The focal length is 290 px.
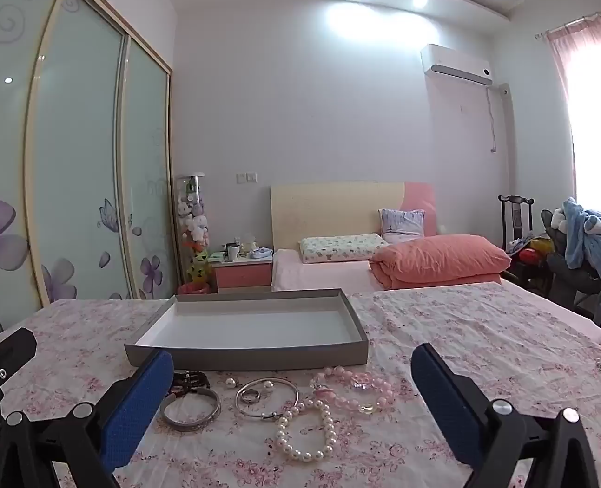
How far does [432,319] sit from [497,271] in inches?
44.26

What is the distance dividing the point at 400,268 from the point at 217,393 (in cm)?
112.3

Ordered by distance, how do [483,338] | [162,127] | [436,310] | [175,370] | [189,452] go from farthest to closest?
[162,127] > [436,310] > [483,338] > [175,370] > [189,452]

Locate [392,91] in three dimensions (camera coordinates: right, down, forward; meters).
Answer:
(0.860, -1.432, 2.308)

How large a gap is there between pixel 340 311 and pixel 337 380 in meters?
0.192

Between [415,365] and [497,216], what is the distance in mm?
3256

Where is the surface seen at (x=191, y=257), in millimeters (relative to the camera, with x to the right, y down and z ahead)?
(-911, 100, 2288)

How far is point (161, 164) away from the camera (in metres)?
2.136

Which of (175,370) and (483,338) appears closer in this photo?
(175,370)

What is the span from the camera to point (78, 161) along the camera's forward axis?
108.2 centimetres

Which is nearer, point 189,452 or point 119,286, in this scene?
point 189,452

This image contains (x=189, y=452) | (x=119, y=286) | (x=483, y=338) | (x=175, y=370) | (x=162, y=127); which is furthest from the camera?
(x=162, y=127)

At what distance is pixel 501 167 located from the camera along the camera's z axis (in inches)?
97.97

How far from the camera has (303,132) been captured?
233.4 cm

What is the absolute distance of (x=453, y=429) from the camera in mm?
63

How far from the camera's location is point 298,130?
7.639 ft

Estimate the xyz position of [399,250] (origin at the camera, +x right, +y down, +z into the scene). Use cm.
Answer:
(49.6, 3.0, 137.4)

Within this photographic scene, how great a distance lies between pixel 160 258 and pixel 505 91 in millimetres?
3873

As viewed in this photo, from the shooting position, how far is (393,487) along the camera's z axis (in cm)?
14.8

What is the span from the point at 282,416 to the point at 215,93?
260.0 centimetres

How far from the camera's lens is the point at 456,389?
68mm

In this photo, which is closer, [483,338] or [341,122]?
[483,338]

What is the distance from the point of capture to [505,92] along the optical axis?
7.403 feet
